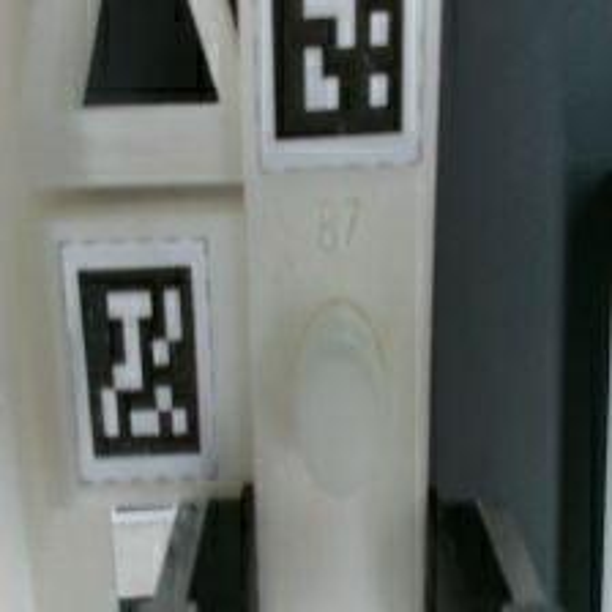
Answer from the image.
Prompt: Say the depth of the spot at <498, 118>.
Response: The spot at <498, 118> sits about 165 millimeters away.

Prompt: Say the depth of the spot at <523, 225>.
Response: The spot at <523, 225> sits about 171 millimeters away.

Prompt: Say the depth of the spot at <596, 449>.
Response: The spot at <596, 449> sits about 182 millimeters away.

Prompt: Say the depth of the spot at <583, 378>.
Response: The spot at <583, 378> sits about 178 millimeters away.

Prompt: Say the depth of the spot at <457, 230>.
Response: The spot at <457, 230> sits about 171 millimeters away.

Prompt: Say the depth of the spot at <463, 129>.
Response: The spot at <463, 129> sits about 166 millimeters away.

